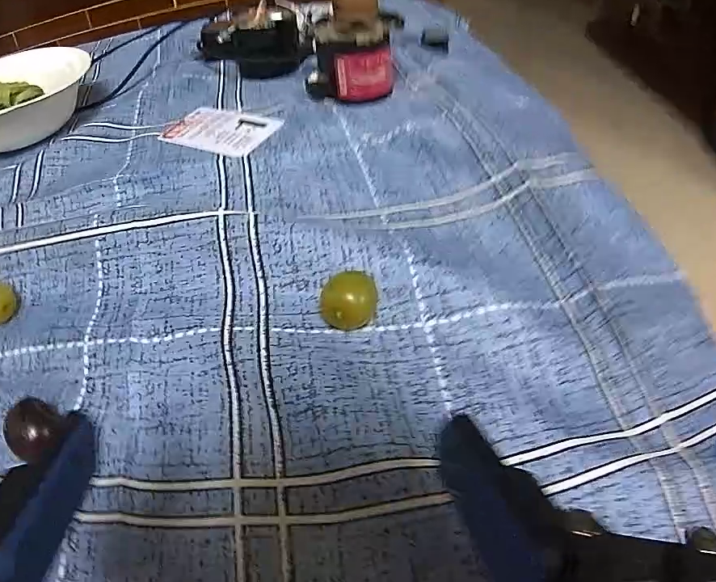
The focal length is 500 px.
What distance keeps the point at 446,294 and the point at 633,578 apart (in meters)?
0.166

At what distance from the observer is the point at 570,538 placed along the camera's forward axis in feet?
0.231

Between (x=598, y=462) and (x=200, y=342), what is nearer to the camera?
(x=598, y=462)

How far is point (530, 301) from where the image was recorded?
0.218m

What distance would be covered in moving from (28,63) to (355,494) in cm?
46.9

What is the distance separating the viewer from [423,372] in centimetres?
20.0

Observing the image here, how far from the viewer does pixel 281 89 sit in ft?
1.246

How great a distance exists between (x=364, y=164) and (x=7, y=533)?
0.276m

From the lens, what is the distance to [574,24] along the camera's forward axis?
2683mm

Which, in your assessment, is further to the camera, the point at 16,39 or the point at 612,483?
the point at 16,39

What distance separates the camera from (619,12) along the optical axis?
2.580m

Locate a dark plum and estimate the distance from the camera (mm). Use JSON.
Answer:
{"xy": [31, 429], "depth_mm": 158}

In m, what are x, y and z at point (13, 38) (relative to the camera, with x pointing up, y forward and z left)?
(0.594, 0.828, 0.766)

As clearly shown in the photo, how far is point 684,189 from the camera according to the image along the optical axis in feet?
5.068

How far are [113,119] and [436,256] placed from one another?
30.0cm

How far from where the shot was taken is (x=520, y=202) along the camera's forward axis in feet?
0.837

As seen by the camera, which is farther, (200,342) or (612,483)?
(200,342)

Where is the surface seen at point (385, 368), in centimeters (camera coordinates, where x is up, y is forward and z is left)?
(-3.1, 20.2, -1.2)
